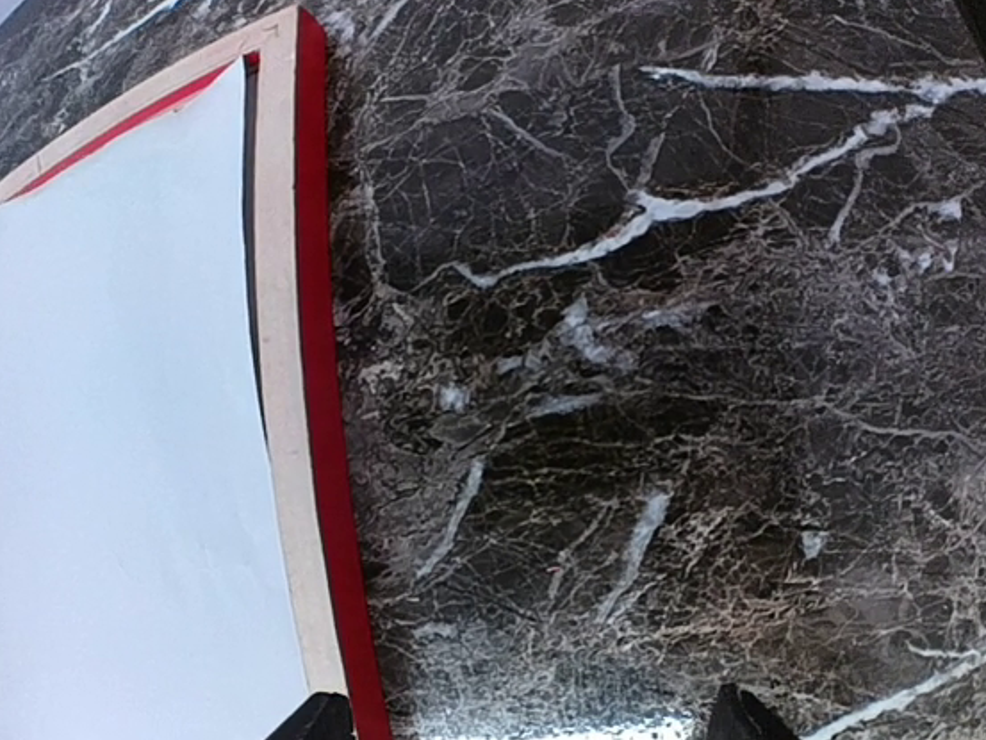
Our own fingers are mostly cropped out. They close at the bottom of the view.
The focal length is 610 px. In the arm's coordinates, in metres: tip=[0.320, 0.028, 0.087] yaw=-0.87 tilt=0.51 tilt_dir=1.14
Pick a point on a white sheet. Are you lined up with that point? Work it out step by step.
White sheet: pixel (139, 664)
Going straight down, the gripper lands at: (595, 600)
Gap right in the image ≈ -0.196 m
Gap up in the image ≈ -0.056 m
Image right, in the arm's axes = (cos(yaw), sin(yaw)) = (cos(-0.87), sin(-0.87)) = (0.645, -0.764)
Image up, in the arm's axes = (-sin(yaw), cos(yaw)) = (0.764, 0.645)
Move = gap right · image right + gap up · image up = -0.196 · (0.645, -0.764) + (-0.056) · (0.764, 0.645) = (-0.169, 0.114) m
New position = tip + move = (0.320, 0.028) + (-0.169, 0.114) = (0.151, 0.142) m
Length of the move = √((-0.169)² + 0.114²) = 0.204 m
Lined up (within 0.02 m)? 0.204 ≥ 0.02, so no
